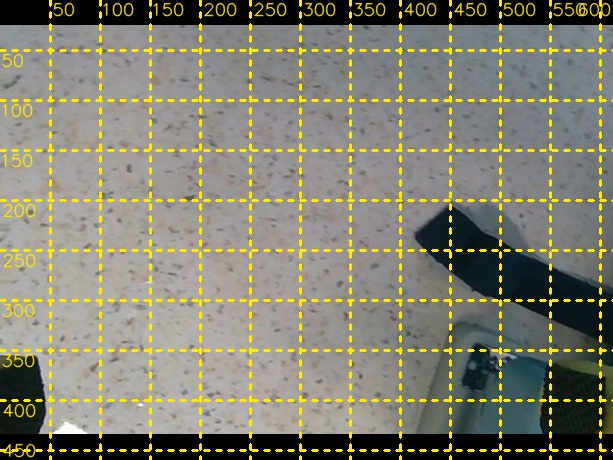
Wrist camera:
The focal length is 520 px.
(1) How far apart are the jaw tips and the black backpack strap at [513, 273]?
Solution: 175 mm
